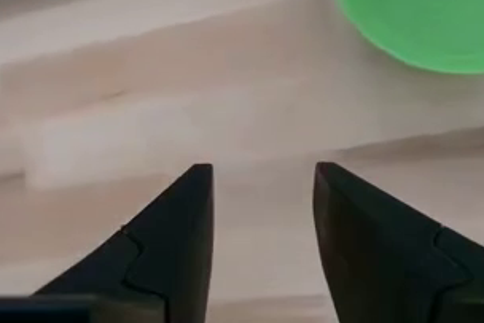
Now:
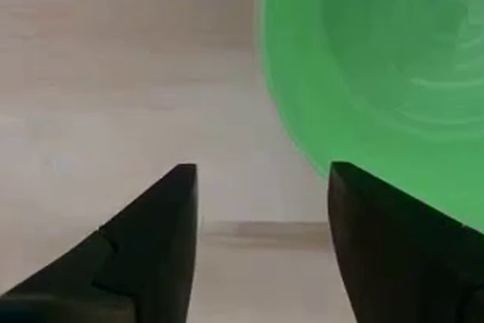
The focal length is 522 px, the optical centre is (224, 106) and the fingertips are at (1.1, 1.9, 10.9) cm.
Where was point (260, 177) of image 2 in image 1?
[356, 112]
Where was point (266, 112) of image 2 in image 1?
[353, 66]
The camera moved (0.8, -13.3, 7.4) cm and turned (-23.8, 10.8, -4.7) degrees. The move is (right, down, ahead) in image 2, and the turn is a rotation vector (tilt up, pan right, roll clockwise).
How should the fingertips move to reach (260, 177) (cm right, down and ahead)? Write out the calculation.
Same point in image 1: (356, 112)
Lens distortion: small
Corrected for the turn = (356, 112) rotated by (23.8, -10.8, 4.7) degrees = (268, -106)
Disparity in y = -106 - 177 = -283 px
Pixels from centre = -106 - 106 = -212 px
Depth = (focal length × move down - pixels from centre × move ahead) / disparity = (522 × (-13.3) - (-212) × 7.4) / (-283) = (-6942.6 - (-1568.8)) / (-283) = -5373.8 / (-283) = 19.0 cm
Right of the camera = (x - centre x) × depth / focal length = (260 - 224) × 19.0 / 522 = 1.3 cm
Down from the camera = (y - centre y) × depth / focal length = (177 - 106) × 19.0 / 522 = 2.6 cm
From the fingertips = (right, down, depth) - fingertips = (1.3, 2.6, 19.0) - (1.1, 1.9, 10.9) = (0.2, 0.7, 8.1) cm
Is that point where the fingertips would close? no
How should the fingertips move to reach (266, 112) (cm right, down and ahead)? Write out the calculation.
Same point in image 1: (353, 66)
Lens distortion: small
Corrected for the turn = (353, 66) rotated by (23.8, -10.8, 4.7) degrees = (273, -161)
Disparity in y = -161 - 112 = -273 px
Pixels from centre = -161 - 106 = -267 px
Depth = (focal length × move down - pixels from centre × move ahead) / disparity = (522 × (-13.3) - (-267) × 7.4) / (-273) = (-6942.6 - (-1975.8)) / (-273) = -4966.8 / (-273) = 18.2 cm
Right of the camera = (x - centre x) × depth / focal length = (266 - 224) × 18.2 / 522 = 1.5 cm
Down from the camera = (y - centre y) × depth / focal length = (112 - 106) × 18.2 / 522 = 0.2 cm
From the fingertips = (right, down, depth) - fingertips = (1.5, 0.2, 18.2) - (1.1, 1.9, 10.9) = (0.4, -1.7, 7.3) cm
Is that point where the fingertips would close? no
